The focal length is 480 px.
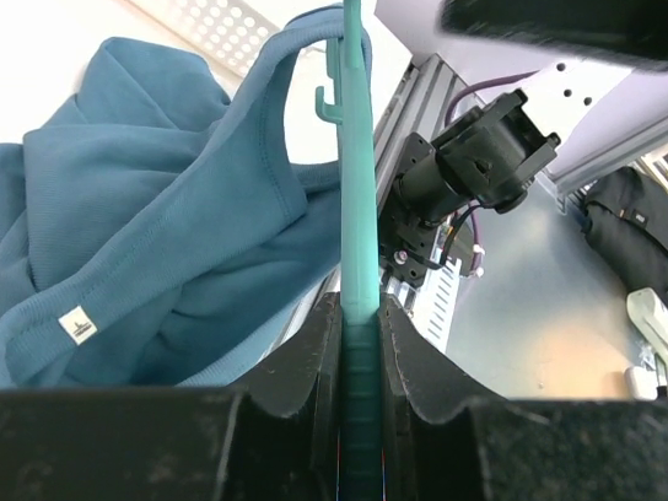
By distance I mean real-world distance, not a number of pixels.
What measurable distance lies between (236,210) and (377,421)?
172mm

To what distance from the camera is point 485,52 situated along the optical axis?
674 mm

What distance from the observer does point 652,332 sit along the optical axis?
0.71 metres

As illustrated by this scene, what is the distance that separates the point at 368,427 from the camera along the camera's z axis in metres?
0.11

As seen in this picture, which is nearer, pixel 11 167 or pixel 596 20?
pixel 596 20

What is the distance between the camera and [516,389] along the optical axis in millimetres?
484

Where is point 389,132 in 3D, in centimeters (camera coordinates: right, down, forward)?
(6.5, -13.6, 54.8)

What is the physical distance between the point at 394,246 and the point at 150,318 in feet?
0.84

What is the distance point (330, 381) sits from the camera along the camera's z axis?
3.41 inches

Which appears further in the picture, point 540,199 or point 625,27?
point 540,199

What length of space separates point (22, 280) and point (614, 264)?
0.77 metres

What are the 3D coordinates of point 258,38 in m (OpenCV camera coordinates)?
(-0.059, -0.166, 0.375)

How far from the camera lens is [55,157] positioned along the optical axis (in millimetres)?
258

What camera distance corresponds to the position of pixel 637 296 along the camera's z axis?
72.2cm

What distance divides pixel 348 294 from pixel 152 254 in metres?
0.15

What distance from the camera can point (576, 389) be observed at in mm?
552

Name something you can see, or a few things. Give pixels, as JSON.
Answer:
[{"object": "light teal hanger", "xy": [356, 183]}]
